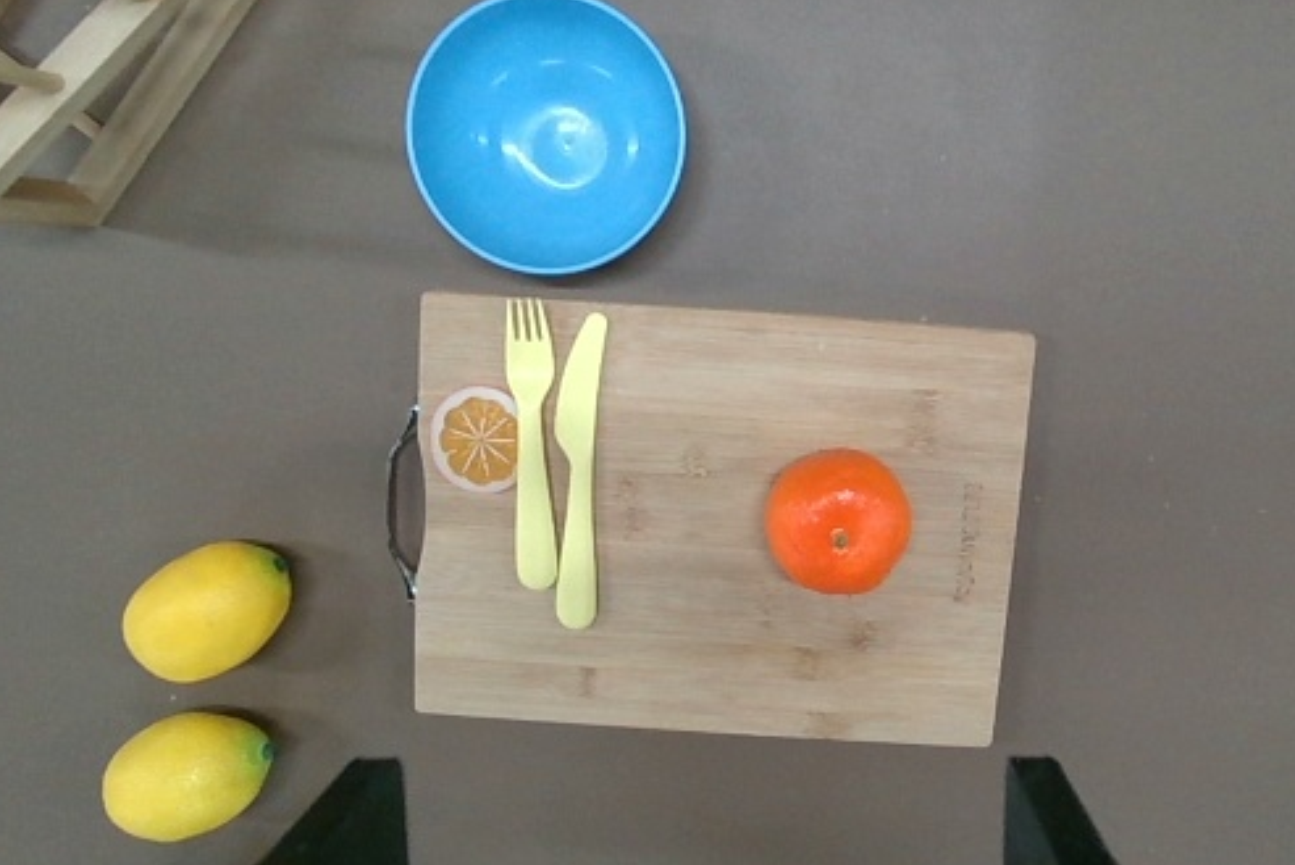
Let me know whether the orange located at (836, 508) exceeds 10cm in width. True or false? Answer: false
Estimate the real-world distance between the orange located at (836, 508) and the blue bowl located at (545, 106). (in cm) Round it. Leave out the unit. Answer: 25
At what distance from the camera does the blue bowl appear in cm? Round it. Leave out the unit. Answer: 52
